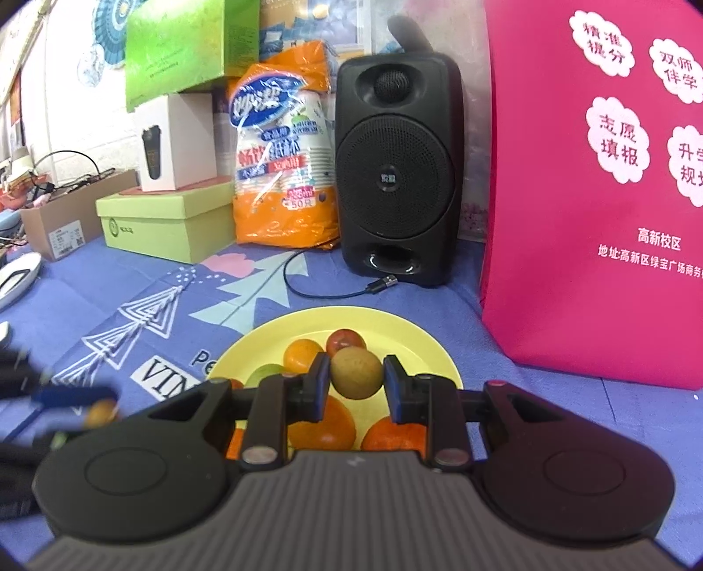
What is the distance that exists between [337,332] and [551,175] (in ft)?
0.634

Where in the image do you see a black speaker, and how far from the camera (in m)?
(396, 175), 0.286 m

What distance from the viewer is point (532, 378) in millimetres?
214

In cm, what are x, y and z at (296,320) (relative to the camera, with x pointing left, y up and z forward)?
(4.9, -3.3, 27.5)

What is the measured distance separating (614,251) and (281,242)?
0.360m

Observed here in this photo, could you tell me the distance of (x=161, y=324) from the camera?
29.7cm

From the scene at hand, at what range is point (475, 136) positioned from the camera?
13.77 inches

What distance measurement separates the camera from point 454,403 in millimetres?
81

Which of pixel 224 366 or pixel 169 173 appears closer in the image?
pixel 224 366

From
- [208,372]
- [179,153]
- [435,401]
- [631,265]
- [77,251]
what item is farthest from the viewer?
[77,251]

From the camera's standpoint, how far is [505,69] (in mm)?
184

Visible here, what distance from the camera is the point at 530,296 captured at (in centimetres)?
20.5

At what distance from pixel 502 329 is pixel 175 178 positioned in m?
0.457

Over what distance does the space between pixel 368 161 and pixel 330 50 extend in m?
0.211

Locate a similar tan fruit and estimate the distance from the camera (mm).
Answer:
(356, 372), 125 mm

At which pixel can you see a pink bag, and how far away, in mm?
(593, 211), 188 mm

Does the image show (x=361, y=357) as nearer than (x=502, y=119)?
Yes

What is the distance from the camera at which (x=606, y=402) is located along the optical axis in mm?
184

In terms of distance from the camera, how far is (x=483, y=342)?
0.244 metres

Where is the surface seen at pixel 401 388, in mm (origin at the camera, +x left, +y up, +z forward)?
(-16, -35, 104)

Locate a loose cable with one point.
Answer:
(378, 286)
